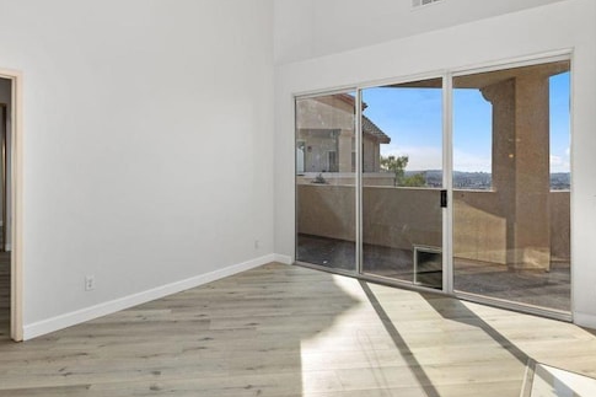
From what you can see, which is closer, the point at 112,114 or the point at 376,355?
the point at 376,355

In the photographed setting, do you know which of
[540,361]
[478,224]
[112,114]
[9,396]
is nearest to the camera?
[9,396]

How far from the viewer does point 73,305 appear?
3.14 m

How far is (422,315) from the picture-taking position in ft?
11.7

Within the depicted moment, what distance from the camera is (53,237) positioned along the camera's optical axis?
117 inches

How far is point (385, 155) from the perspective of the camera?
4.49 meters

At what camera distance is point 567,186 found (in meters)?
3.44

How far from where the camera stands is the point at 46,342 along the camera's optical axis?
2.82m

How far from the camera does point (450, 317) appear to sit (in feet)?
11.5

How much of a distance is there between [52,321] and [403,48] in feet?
14.1

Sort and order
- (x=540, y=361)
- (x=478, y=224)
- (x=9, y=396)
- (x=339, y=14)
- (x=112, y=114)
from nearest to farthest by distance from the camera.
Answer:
(x=9, y=396) → (x=540, y=361) → (x=112, y=114) → (x=478, y=224) → (x=339, y=14)

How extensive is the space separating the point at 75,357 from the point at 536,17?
4.64 m

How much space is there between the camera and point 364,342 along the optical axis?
9.81 ft

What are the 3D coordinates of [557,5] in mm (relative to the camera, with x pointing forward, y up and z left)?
(3315, 1666, -2219)

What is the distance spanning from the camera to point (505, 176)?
12.2 feet

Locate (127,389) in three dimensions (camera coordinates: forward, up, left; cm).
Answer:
(227, -115, 104)

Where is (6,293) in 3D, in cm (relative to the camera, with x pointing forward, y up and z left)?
(389, -101, 312)

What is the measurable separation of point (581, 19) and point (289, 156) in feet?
10.9

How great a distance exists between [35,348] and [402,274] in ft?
11.8

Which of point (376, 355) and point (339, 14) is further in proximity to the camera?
point (339, 14)

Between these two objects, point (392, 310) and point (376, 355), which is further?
point (392, 310)

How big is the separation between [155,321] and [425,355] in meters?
2.20

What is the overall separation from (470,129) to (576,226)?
124 centimetres
